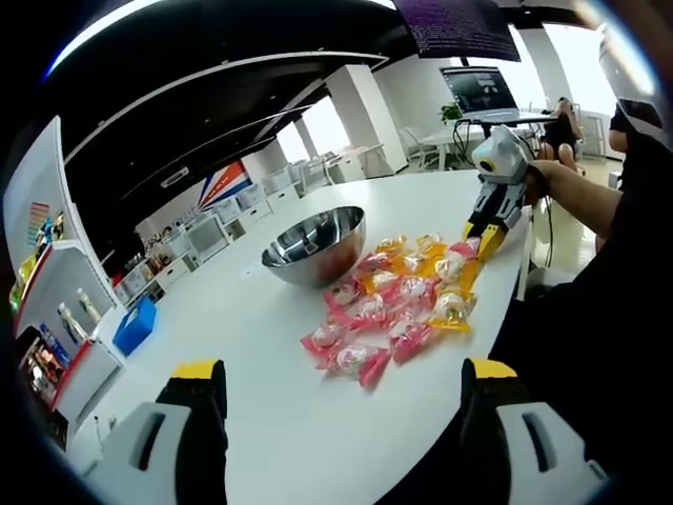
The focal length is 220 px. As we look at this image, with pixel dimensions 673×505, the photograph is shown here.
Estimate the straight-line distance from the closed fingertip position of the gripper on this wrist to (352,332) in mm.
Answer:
146

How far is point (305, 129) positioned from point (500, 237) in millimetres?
6389

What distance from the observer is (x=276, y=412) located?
0.200 metres

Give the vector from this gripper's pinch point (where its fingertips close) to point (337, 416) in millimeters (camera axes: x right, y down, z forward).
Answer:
(-5, 109, 55)

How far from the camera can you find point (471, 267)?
0.267 meters

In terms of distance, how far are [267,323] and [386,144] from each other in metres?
4.250

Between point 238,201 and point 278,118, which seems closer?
point 238,201

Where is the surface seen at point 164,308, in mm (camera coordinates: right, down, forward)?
(-752, 221, 680)

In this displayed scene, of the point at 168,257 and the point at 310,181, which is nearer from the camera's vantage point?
the point at 168,257

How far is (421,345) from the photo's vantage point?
21.6 cm

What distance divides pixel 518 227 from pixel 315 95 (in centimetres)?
599.0

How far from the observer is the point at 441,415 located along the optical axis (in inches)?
5.59

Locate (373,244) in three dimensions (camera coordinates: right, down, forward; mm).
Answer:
(61, -23, 455)

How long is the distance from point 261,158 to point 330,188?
6285 millimetres

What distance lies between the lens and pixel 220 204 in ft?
6.830

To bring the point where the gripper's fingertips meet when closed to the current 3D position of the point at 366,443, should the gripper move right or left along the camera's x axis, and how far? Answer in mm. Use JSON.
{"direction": "right", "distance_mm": 22}

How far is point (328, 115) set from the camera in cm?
481.1

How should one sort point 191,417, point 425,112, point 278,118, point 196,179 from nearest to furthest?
point 191,417
point 425,112
point 278,118
point 196,179

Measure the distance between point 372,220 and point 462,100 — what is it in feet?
2.119

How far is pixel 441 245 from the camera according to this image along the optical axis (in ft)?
1.105

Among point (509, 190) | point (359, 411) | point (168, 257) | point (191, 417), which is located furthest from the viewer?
point (168, 257)

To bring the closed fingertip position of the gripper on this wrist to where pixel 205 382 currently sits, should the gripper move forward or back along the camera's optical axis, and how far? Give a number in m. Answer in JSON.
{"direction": "back", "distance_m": 0.053}

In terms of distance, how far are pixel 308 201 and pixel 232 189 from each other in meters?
6.857

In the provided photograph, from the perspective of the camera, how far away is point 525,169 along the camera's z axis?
22.7 cm

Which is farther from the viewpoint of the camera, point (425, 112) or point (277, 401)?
point (425, 112)

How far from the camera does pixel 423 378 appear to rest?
7.19 inches

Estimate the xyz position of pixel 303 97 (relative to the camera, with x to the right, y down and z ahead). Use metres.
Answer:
(-1.022, -3.948, 4.426)
